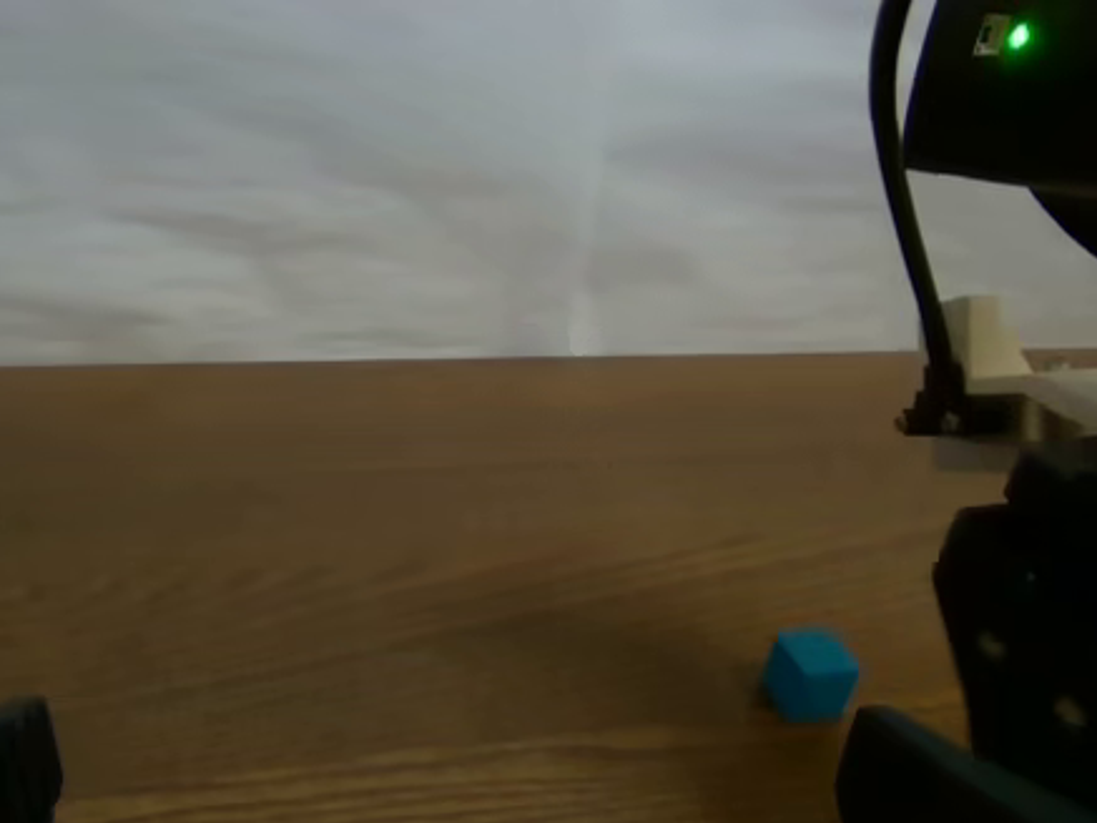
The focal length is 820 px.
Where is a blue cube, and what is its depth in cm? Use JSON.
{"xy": [809, 676], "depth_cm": 33.2}
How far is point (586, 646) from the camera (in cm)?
37.5
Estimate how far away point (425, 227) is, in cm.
60.6
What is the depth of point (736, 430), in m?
0.582
